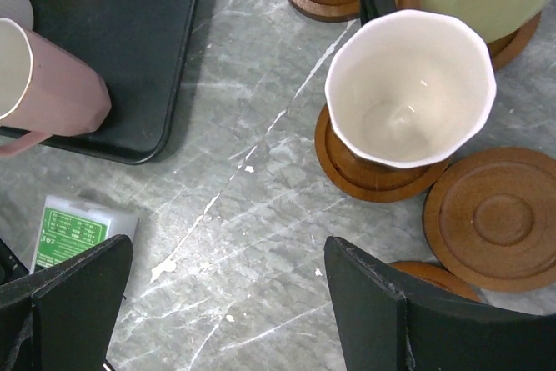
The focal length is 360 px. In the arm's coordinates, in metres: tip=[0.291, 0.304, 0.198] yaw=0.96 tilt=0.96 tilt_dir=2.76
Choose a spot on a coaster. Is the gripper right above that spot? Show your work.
Coaster: pixel (506, 208)
Spot straight below the gripper: (300, 228)
Offset right in the picture ≈ 0.159 m
Offset up in the picture ≈ 0.017 m
Picture right, in the arm's axes = (cos(yaw), sin(yaw)) = (cos(0.96), sin(0.96)) = (0.574, 0.819)
Picture up, in the arm's axes = (-sin(yaw), cos(yaw)) = (-0.819, 0.574)
Move = offset right × picture right + offset up × picture up = 0.159 × (0.574, 0.819) + 0.017 × (-0.819, 0.574) = (0.077, 0.140) m
Goal = tip + move = (0.291, 0.304) + (0.077, 0.140) = (0.368, 0.444) m
Distance to move = √(0.077² + 0.140²) = 0.160 m
Lined up (within 0.02 m)? 0.160 ≥ 0.02, so no
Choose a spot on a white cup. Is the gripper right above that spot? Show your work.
White cup: pixel (410, 81)
Spot straight below the gripper: (300, 228)
Offset right in the picture ≈ 0.086 m
Offset up in the picture ≈ 0.104 m
Picture right, in the arm's axes = (cos(yaw), sin(yaw)) = (cos(0.96), sin(0.96)) = (0.574, 0.819)
Picture up, in the arm's axes = (-sin(yaw), cos(yaw)) = (-0.819, 0.574)
Move = offset right × picture right + offset up × picture up = 0.086 × (0.574, 0.819) + 0.104 × (-0.819, 0.574) = (-0.036, 0.130) m
Goal = tip + move = (0.291, 0.304) + (-0.036, 0.130) = (0.255, 0.434) m
Distance to move = √((-0.036)² + 0.130²) = 0.135 m
Lined up (within 0.02 m)? 0.135 ≥ 0.02, so no
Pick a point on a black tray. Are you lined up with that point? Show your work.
Black tray: pixel (125, 35)
Spot straight below the gripper: (300, 228)
Offset right in the picture ≈ -0.181 m
Offset up in the picture ≈ 0.201 m
Picture right, in the arm's axes = (cos(yaw), sin(yaw)) = (cos(0.96), sin(0.96)) = (0.574, 0.819)
Picture up, in the arm's axes = (-sin(yaw), cos(yaw)) = (-0.819, 0.574)
Move = offset right × picture right + offset up × picture up = -0.181 × (0.574, 0.819) + 0.201 × (-0.819, 0.574) = (-0.269, -0.033) m
Goal = tip + move = (0.291, 0.304) + (-0.269, -0.033) = (0.022, 0.271) m
Distance to move = √((-0.269)² + (-0.033)²) = 0.271 m
Lined up (within 0.02 m)? 0.271 ≥ 0.02, so no
